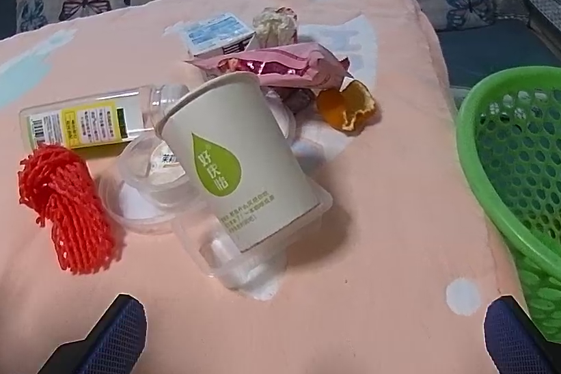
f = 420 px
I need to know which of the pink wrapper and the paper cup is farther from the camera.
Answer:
The pink wrapper
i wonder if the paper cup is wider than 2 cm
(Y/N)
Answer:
Y
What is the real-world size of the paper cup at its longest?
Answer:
Approximately 8 cm
